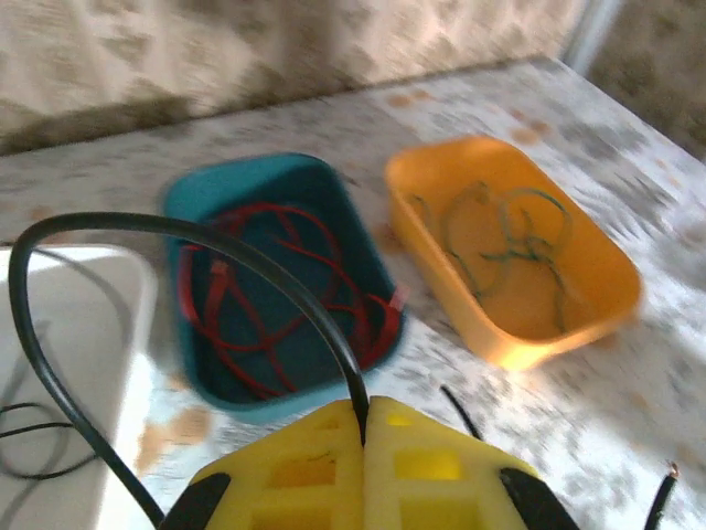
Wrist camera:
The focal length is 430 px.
**Question:** The surface at (372,263) and the surface at (601,149): distance? Reply in plain English.
**Answer:** Looks like 428 mm.

**Question:** Need to know if the surface at (372,263) is further from the camera than the surface at (479,123).
**Answer:** no

**Question:** What's the depth of the surface at (568,407) in this frame? Reply in plain English.
**Answer:** I'd say 355 mm.

**Question:** What depth would a depth sensor at the camera report for the surface at (575,352)? Reply in plain English.
**Answer:** Looks like 388 mm.

**Question:** Find the depth of the surface at (601,149). Reply in plain English.
**Answer:** It's 587 mm away.

**Question:** quick q: the surface at (47,339) under 230 mm from the cam?
**Answer:** no

**Question:** what is distance of the surface at (92,346) to the camera
Reply in plain English.
**Answer:** Roughly 349 mm from the viewpoint.

